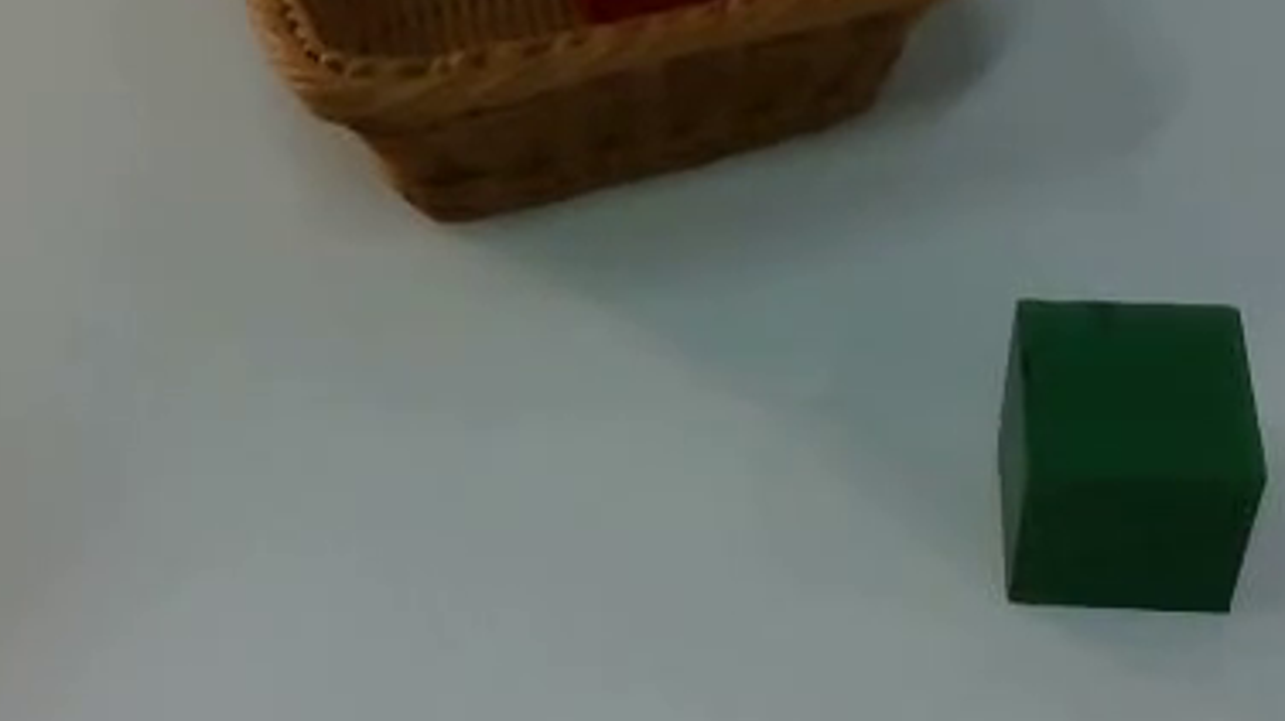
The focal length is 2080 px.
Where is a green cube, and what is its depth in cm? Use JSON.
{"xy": [1129, 449], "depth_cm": 43.5}
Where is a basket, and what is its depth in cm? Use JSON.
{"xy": [610, 97], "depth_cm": 52.7}
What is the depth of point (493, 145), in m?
0.53
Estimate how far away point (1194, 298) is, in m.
0.53
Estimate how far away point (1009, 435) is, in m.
0.47
